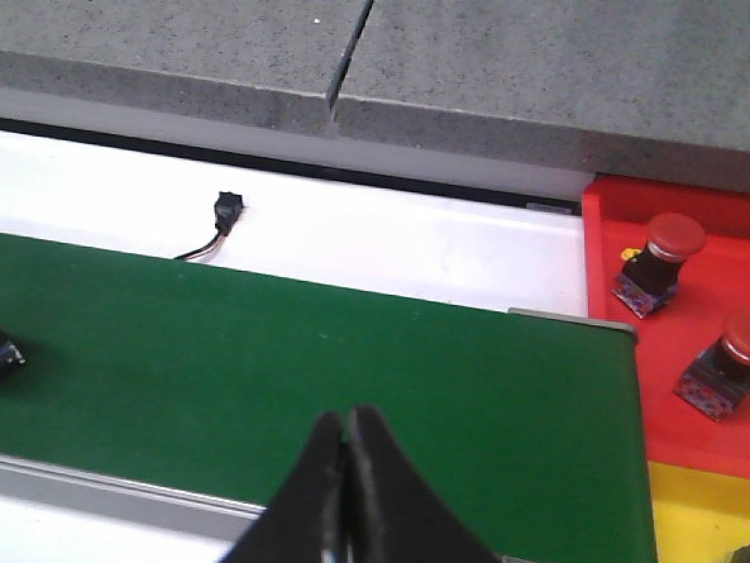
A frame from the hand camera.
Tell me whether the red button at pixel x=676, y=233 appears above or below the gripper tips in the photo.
above
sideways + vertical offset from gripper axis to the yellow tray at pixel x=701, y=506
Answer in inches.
right 8.4 in / down 7.3 in
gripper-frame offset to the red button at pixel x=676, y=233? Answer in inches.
right 8.6 in / down 1.6 in / forward 12.2 in
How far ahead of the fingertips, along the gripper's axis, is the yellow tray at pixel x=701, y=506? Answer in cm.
21.2 cm
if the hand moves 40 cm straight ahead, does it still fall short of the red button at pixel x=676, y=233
nope
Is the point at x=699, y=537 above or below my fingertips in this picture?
below
